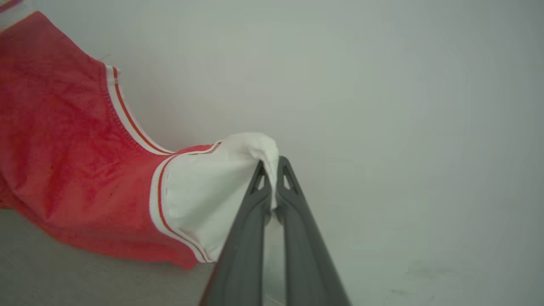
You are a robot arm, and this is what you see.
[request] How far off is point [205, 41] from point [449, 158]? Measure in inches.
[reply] approx. 14.2 inches
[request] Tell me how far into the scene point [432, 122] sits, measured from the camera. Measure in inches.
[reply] approx. 10.2 inches
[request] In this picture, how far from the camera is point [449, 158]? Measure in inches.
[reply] approx. 10.7 inches
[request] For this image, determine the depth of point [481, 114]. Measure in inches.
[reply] approx. 9.5 inches
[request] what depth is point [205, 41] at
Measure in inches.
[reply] approx. 10.5 inches
